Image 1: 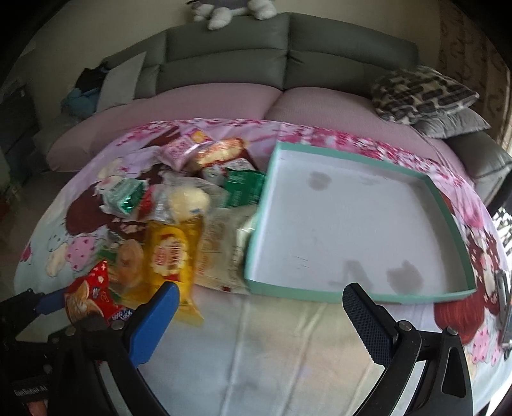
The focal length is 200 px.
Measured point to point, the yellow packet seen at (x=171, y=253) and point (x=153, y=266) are 0.020 m apart.
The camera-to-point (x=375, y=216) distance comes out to 0.231 m.
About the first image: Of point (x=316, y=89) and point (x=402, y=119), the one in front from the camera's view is point (x=402, y=119).
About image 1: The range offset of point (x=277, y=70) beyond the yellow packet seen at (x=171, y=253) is 0.611 m.
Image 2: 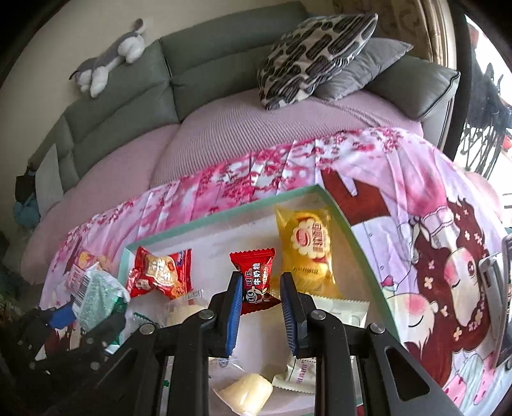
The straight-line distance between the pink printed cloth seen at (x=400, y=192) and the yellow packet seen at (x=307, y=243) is 0.182 m.
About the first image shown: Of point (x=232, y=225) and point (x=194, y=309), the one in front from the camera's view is point (x=194, y=309).
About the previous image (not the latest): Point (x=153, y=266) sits 0.149 m from the camera.
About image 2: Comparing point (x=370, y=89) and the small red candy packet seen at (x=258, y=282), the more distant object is point (x=370, y=89).
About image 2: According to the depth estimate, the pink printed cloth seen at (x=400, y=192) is 0.223 m from the camera.
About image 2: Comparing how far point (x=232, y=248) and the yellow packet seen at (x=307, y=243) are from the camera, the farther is point (x=232, y=248).
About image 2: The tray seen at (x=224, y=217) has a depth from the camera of 0.242 m.
